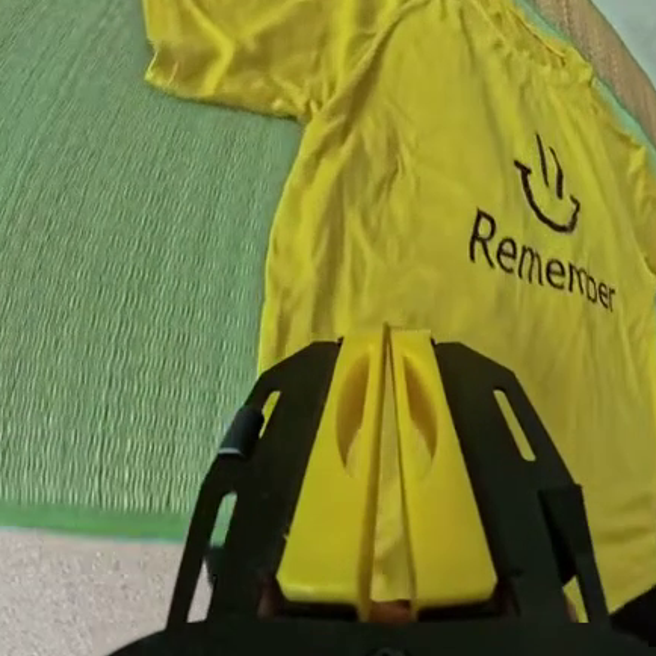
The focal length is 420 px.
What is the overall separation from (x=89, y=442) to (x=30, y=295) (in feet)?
0.236

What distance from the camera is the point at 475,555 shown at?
61 mm

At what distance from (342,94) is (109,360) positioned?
8.40 inches

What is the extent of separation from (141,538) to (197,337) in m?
0.104

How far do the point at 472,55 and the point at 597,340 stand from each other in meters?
0.314

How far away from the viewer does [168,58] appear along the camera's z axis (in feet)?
0.701

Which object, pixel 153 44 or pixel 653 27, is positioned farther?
pixel 653 27

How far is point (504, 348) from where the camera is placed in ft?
1.002

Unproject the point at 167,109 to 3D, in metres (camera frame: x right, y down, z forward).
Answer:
(-0.094, -0.123, 0.219)

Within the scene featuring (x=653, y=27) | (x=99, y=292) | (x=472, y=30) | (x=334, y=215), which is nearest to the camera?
(x=99, y=292)

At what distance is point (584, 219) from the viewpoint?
0.406 meters

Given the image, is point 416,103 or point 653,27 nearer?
point 416,103

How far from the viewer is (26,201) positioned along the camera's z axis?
0.593 ft

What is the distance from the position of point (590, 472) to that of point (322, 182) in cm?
36.0

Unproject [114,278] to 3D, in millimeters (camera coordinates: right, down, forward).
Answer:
(-104, -24, 194)

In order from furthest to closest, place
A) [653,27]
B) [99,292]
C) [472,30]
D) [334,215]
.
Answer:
[653,27], [472,30], [334,215], [99,292]

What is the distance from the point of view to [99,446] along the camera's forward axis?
0.584 ft

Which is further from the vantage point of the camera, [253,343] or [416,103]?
[416,103]

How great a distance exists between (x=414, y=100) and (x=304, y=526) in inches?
12.49

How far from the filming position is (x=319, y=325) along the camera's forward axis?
0.235 metres

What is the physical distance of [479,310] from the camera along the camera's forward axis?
0.298 meters

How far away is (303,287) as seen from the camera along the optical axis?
234mm

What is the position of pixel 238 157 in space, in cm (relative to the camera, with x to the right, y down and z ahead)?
(-5.3, -9.7, 23.3)
